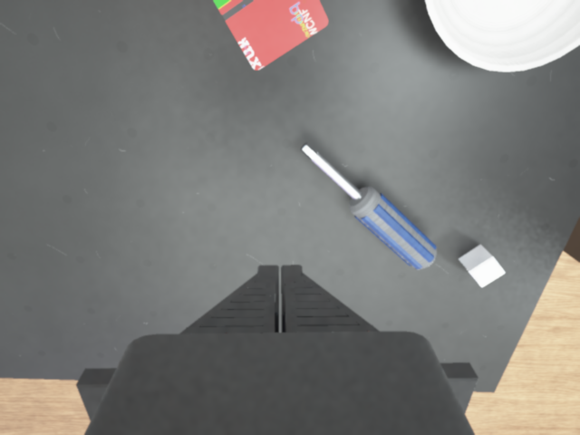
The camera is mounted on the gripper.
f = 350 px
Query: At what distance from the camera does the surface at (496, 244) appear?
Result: Close to 28.9 cm.
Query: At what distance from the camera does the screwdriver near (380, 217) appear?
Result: Close to 24.8 cm.
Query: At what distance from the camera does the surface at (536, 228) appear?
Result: Close to 28.4 cm.
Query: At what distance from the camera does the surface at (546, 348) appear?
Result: Close to 157.2 cm.
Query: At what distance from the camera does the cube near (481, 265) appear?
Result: Close to 27.3 cm.
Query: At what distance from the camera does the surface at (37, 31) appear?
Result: Close to 21.4 cm.
